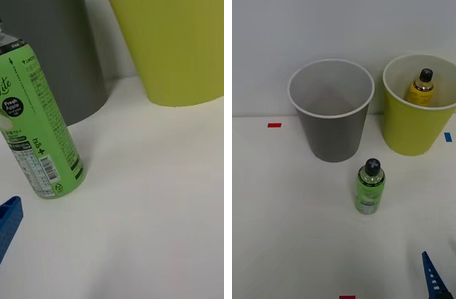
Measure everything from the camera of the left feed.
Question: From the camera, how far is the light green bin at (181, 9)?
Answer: 33cm

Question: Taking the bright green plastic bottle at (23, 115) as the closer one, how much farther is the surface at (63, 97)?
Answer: 19cm

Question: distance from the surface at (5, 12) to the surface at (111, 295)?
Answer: 35cm

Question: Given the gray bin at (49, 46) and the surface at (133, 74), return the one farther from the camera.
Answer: The surface at (133, 74)

